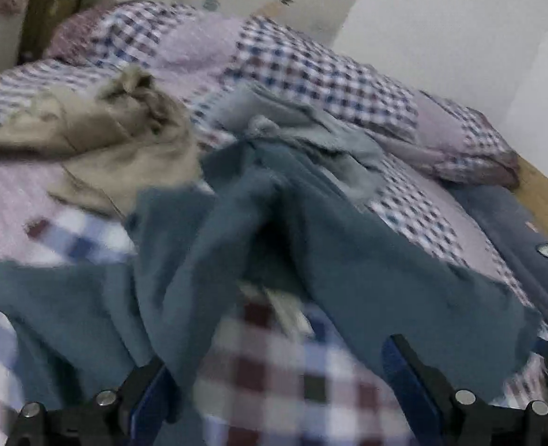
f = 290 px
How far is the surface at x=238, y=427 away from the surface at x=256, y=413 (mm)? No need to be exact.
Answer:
Close to 16 mm.
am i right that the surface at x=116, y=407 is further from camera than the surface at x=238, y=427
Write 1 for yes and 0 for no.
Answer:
0
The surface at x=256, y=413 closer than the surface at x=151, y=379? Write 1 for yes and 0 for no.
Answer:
0
